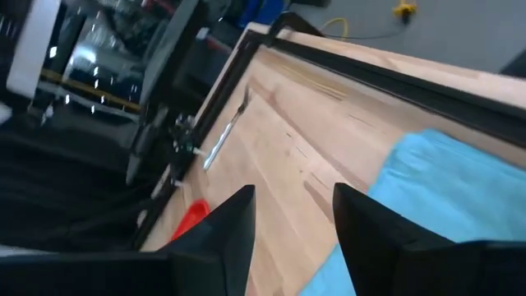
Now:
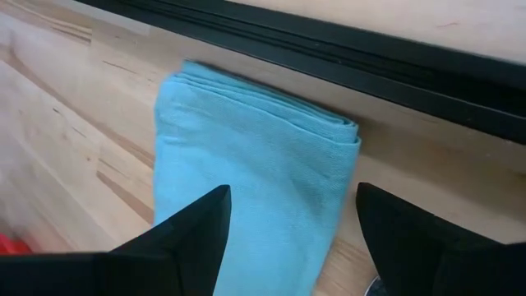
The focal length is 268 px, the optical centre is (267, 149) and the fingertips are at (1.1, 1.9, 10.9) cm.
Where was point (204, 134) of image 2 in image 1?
[429, 176]
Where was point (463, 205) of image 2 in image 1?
out of view
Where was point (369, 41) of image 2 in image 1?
out of view
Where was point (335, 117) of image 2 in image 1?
out of view
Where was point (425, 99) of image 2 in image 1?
out of view
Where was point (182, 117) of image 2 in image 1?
[412, 160]
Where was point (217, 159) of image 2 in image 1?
[434, 196]
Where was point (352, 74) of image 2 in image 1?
out of view
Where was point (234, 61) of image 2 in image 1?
[471, 135]
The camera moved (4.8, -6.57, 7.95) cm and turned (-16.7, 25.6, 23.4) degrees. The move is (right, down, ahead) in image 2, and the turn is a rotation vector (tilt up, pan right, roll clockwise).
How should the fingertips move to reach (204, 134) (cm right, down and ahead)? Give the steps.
Match in image 1: (429, 176)
Lens distortion: small
Corrected for the turn = (429, 176) rotated by (16.7, -25.6, -23.4) degrees = (281, 62)
Disparity in x = 281 - 204 = 77 px
Pixels from centre = 281 - 267 = 14 px
Depth = (focal length · move right - pixels from centre · move ahead) / disparity = (268 · 4.8 - 14 · 7.95) / 77 = (1286.4 - 111.3) / 77 = 1175.1 / 77 = 15.3 cm
Right of the camera = (x - centre x) · depth / focal length = (204 - 267) · 15.3 / 268 = -3.6 cm
Down from the camera = (y - centre y) · depth / focal length = (134 - 149) · 15.3 / 268 = -0.9 cm
From the fingertips = (right, down, depth) - fingertips = (-3.6, -0.9, 15.3) - (1.1, 1.9, 10.9) = (-4.7, -2.8, 4.4) cm
Between the fingers? no
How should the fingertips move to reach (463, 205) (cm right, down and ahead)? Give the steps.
Match in image 1: out of view, so can't triangulate
Depth ≈ 9.6 cm
Right of the camera = (x - centre x) · depth / focal length = (463 - 267) · 9.6 / 268 = 7.0 cm
Down from the camera = (y - centre y) · depth / focal length = (205 - 149) · 9.6 / 268 = 2.0 cm
From the fingertips = (right, down, depth) - fingertips = (7.0, 2.0, 9.6) - (1.1, 1.9, 10.9) = (5.9, 0.1, -1.3) cm
Between the fingers? no
